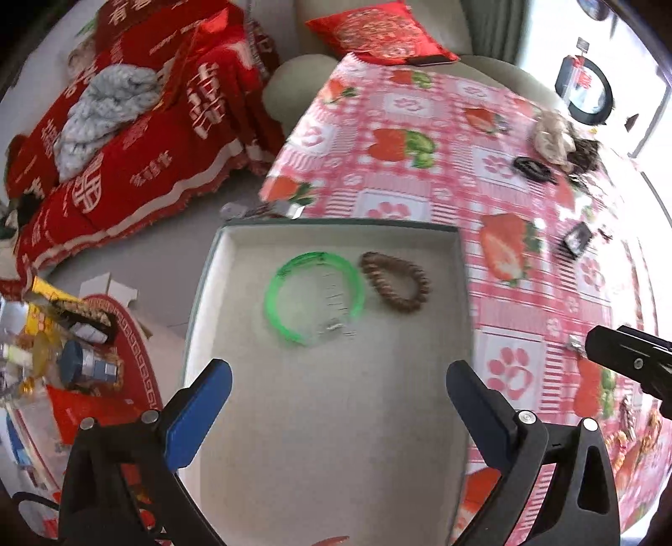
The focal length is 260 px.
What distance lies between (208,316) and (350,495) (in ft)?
0.604

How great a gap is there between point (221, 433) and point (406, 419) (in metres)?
0.148

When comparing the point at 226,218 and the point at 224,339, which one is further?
the point at 226,218

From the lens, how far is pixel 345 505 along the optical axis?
0.470 feet

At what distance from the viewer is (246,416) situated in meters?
0.178

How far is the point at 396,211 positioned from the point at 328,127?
0.174 m

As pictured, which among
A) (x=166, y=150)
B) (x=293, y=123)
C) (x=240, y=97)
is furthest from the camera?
(x=166, y=150)

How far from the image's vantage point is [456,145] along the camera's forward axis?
10.78 inches

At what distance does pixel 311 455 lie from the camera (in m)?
0.162

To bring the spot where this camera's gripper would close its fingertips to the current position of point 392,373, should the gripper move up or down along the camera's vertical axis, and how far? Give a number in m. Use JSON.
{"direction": "down", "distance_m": 0.028}

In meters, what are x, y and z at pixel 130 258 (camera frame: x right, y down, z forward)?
(-1.012, -0.138, 0.954)

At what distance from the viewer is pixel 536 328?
0.181 metres

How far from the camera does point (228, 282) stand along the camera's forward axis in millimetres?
225

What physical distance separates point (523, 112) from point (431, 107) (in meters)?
0.209

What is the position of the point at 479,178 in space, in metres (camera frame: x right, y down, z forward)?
(0.162, -0.125, 0.249)

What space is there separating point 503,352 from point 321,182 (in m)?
0.247

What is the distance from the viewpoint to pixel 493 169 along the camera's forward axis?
0.253 m

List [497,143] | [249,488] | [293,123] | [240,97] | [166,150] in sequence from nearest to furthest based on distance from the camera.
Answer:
[249,488] → [497,143] → [293,123] → [240,97] → [166,150]

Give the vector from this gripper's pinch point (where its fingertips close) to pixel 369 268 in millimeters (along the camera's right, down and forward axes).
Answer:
(23, -49, 61)

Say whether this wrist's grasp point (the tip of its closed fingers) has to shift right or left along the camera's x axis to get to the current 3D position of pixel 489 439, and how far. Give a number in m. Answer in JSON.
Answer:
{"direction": "right", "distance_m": 0.051}

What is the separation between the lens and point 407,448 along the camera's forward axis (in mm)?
157

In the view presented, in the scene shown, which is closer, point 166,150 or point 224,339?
point 224,339

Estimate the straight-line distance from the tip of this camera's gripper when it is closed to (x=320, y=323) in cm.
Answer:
7.0

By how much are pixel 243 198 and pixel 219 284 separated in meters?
0.883

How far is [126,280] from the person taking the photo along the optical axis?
91.7 centimetres

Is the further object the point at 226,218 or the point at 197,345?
the point at 226,218

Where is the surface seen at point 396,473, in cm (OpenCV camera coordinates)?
(4.2, 13.6, 15.0)
